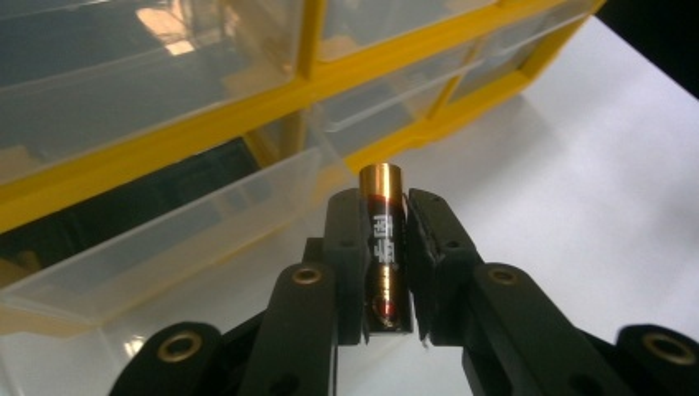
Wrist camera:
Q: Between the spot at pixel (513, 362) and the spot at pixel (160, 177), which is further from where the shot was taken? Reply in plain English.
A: It's the spot at pixel (160, 177).
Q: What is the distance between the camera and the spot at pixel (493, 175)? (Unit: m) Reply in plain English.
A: The depth is 0.293 m.
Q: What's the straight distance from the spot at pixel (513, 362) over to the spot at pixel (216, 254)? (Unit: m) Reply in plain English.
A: It's about 0.179 m.
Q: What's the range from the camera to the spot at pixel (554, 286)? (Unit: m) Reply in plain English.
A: It's 0.260 m away.
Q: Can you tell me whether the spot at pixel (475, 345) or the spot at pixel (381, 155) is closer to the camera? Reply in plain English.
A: The spot at pixel (475, 345) is nearer.
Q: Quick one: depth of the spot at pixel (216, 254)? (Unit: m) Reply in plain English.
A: That's 0.201 m.
